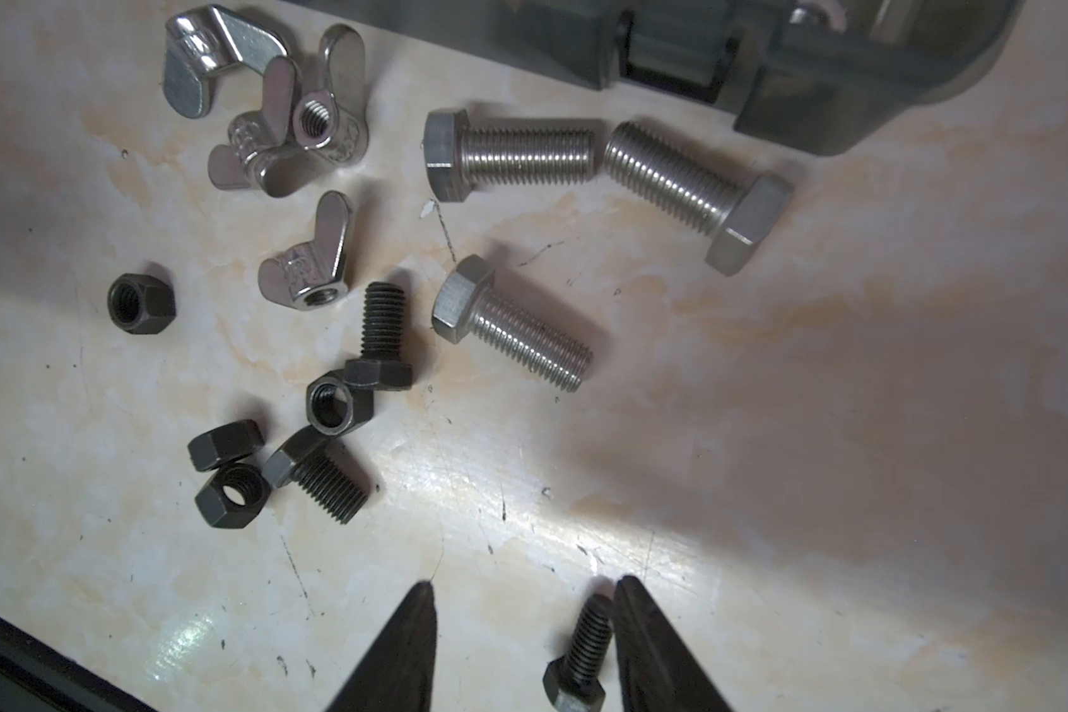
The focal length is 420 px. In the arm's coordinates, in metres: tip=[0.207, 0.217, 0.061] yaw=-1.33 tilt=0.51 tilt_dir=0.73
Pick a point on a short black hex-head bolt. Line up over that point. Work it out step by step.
Short black hex-head bolt: at (378, 371)
Where the gripper would land: (570, 522)
Error right in the picture ~ -0.058 m
Error up in the picture ~ 0.048 m
Picture right, in the arm's axes = (cos(yaw), sin(yaw)) = (cos(-1.33), sin(-1.33)) = (0.238, -0.971)
Picture up, in the arm's axes = (-sin(yaw), cos(yaw)) = (0.971, 0.238)
Move = error right * picture right + error up * picture up = -0.058 * (0.238, -0.971) + 0.048 * (0.971, 0.238) = (0.033, 0.068) m
Goal = tip + move = (0.207, 0.217) + (0.033, 0.068) = (0.240, 0.285) m
Distance to move = sqrt(0.033**2 + 0.068**2) = 0.076 m
Lined up already (within 0.02 m)? 0.076 >= 0.02, so no
